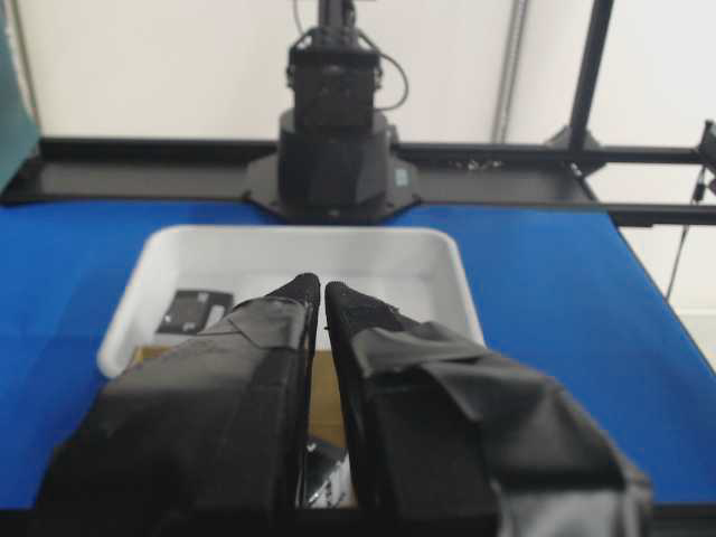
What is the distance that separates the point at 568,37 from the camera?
1295mm

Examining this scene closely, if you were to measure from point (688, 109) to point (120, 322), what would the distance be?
1268 mm

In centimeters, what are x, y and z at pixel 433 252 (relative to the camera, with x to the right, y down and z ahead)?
(8.1, -1.1, 65.2)

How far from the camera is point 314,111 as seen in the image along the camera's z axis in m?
0.70

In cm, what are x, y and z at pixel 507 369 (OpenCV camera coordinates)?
(1.6, 1.1, 7.1)

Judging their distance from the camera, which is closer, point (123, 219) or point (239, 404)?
point (239, 404)

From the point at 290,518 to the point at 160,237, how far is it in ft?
1.92

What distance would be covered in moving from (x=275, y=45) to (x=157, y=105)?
24.9 centimetres

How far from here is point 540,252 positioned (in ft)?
2.34

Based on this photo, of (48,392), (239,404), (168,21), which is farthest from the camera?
(168,21)

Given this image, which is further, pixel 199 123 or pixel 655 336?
pixel 199 123

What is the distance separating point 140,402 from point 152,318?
0.53m

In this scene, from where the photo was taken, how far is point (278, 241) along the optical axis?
647 mm

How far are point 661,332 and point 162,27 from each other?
0.98m

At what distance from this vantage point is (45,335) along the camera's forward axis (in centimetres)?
56.1

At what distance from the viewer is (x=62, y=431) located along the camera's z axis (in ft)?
1.55

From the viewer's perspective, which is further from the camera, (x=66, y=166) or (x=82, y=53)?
(x=82, y=53)

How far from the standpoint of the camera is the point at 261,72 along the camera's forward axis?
128.5 centimetres

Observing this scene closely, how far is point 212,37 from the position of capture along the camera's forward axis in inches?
49.32

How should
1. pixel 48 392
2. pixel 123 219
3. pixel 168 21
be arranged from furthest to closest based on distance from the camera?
pixel 168 21 → pixel 123 219 → pixel 48 392

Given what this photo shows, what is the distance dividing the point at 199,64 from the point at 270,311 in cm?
125.4

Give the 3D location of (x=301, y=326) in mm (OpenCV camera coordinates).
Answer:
(-6, 8, 94)

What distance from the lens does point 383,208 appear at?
0.75 meters
